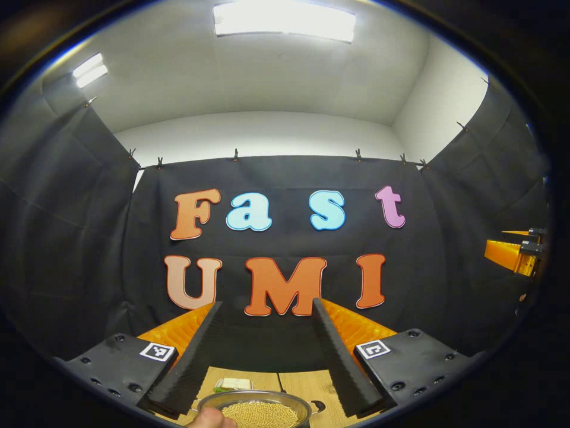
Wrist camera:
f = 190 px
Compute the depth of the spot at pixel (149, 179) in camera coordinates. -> 42.7 in.
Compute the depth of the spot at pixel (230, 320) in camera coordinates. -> 26.8 in.
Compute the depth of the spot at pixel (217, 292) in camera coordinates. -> 29.2 in.
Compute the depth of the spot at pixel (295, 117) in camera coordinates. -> 106.5 in.
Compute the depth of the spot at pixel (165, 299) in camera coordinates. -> 27.9 in.
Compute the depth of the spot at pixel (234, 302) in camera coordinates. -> 28.4 in.
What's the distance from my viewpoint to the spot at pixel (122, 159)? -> 35.7 in.
